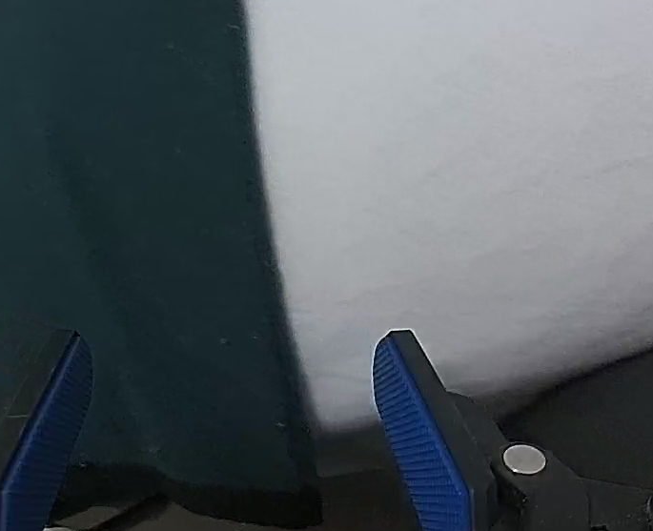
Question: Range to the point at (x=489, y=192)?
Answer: Its depth is about 15.3 centimetres.

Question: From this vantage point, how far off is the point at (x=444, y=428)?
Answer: Roughly 9.1 centimetres.

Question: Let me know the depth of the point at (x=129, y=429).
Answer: 19.4 centimetres or so.

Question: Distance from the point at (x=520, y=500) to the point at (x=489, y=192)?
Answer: About 9.5 centimetres.

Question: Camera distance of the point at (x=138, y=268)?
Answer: The point at (x=138, y=268) sits about 20.2 centimetres away.

